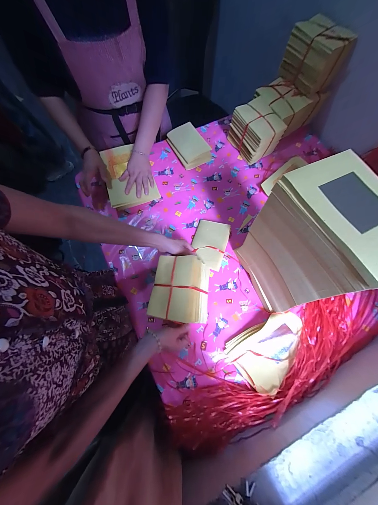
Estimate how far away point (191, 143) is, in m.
0.718
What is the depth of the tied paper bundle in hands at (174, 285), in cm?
52.8
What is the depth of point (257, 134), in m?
0.674
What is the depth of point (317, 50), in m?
0.583
